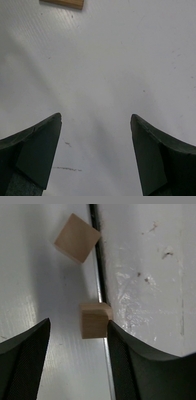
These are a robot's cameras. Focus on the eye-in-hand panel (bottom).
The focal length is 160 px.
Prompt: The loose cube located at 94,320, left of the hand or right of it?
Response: right

